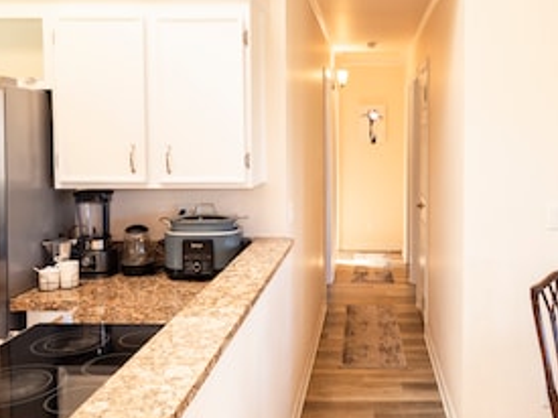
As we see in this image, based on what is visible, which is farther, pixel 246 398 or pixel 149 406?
pixel 246 398

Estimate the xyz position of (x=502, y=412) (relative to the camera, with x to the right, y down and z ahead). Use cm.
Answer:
(114, 102, 284)

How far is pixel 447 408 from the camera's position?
3.33m

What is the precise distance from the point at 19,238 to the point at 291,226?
1.25m

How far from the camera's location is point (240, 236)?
110 inches

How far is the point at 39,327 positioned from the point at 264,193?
116 cm

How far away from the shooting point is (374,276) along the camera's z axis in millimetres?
6681

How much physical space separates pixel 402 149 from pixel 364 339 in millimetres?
3857

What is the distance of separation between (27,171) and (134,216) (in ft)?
2.00

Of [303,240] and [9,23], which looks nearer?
[9,23]

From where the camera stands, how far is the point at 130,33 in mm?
2647

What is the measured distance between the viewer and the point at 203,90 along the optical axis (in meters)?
2.64

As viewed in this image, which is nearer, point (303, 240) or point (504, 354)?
point (504, 354)

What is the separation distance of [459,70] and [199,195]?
4.88ft

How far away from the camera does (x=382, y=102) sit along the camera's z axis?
7843 mm

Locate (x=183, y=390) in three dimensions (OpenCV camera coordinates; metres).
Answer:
(-0.17, 0.35, 1.19)

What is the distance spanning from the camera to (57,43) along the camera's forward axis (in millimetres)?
2692

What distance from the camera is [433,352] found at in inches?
162

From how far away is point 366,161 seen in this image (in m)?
7.88

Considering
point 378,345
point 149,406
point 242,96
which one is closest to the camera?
point 149,406

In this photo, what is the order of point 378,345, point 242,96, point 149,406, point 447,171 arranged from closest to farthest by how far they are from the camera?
point 149,406 < point 242,96 < point 447,171 < point 378,345

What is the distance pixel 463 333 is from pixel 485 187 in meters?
0.75

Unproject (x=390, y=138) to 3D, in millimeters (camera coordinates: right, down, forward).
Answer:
(1591, -983, 7841)
